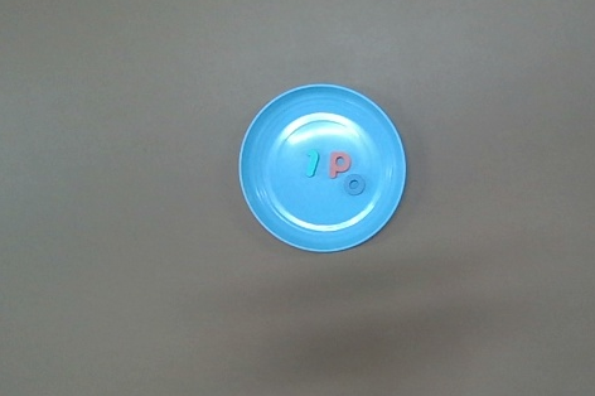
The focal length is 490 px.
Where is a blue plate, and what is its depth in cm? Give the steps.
Pixel: (323, 157)
Opposite edges: (322, 85), (322, 251)
Size in pixels = 251 - 85 = 166 px
Real size ≈ 19.7 cm
Depth = focal length * real size / size in pixels = 490 * 19.7 / 166 = 58.2 cm
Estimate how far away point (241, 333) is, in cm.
64.1
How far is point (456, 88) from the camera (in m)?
0.586
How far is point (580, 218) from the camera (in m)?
0.615
